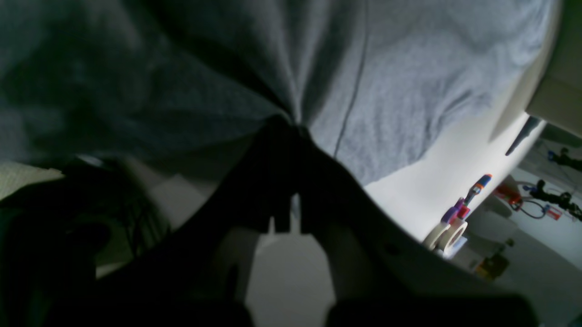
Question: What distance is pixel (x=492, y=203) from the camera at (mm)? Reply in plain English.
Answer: The camera's distance to pixel (x=492, y=203) comes out to 3717 mm.

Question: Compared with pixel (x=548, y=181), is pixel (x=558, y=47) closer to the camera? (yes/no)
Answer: yes

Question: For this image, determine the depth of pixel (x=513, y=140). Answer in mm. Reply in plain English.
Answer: Pixel (x=513, y=140) appears at a camera distance of 762 mm.

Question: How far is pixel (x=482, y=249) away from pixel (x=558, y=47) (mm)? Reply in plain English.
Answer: As the crow flies, pixel (x=482, y=249) to pixel (x=558, y=47) is 4246 mm.

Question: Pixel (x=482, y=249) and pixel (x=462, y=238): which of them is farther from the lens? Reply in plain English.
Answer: For pixel (x=482, y=249) versus pixel (x=462, y=238), the deeper object is pixel (x=482, y=249).

